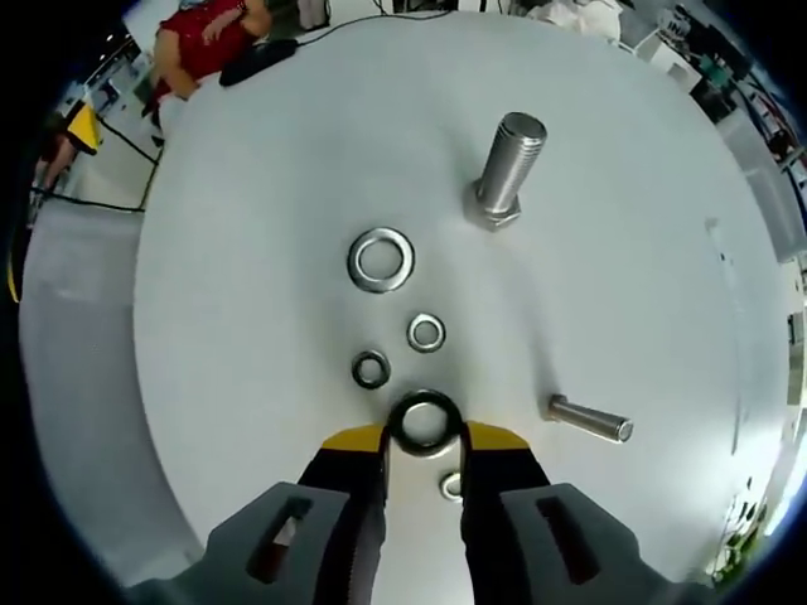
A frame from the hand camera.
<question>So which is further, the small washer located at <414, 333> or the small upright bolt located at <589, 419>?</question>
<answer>the small washer</answer>
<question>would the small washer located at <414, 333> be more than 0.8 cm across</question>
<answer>yes</answer>
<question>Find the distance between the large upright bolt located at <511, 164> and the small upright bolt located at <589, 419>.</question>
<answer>11.1 cm</answer>
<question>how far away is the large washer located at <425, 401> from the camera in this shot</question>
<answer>12.6 cm</answer>
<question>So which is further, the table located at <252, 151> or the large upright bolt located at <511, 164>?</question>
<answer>the table</answer>
